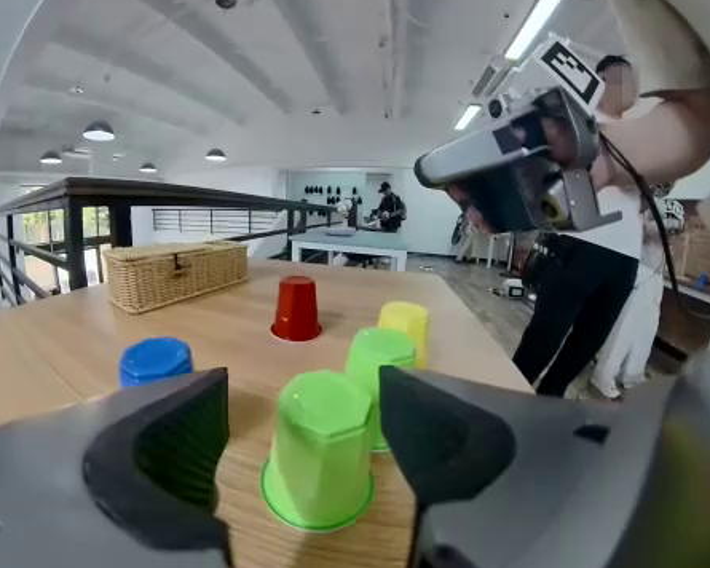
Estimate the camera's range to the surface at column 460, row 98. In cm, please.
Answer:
382.6
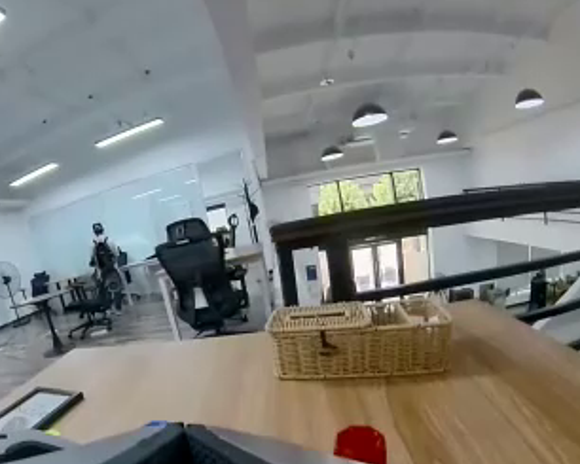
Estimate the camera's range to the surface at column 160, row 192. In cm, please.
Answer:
509.3
